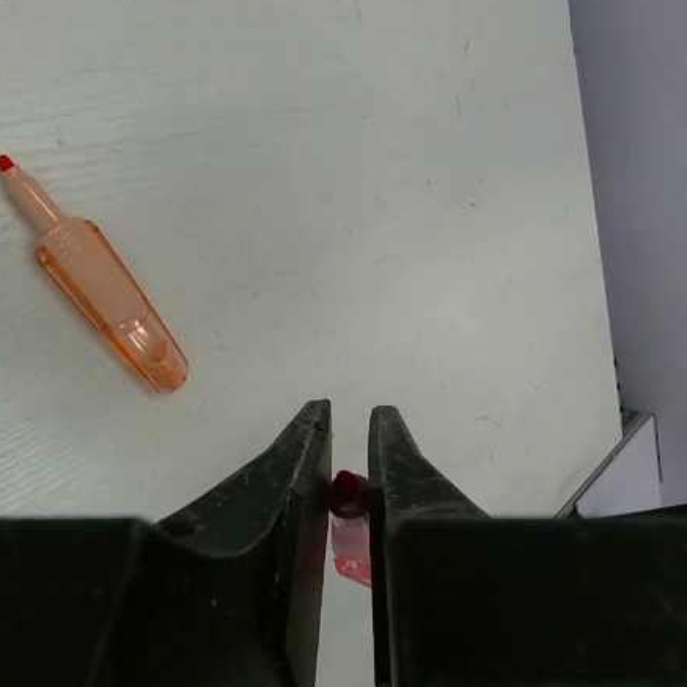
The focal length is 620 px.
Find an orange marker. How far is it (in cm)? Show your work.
Location: (96, 280)
Edge pixels: (64, 292), (114, 249)
Apparent size = sqrt((114 - 64)^2 + (292 - 249)^2) = 66 px
True size ≈ 2.7 cm
Depth = focal length * true size / apparent size = 620 * 2.7 / 66 = 25.4 cm
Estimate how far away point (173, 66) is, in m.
0.284
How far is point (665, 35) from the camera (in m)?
0.542
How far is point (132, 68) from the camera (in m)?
0.271
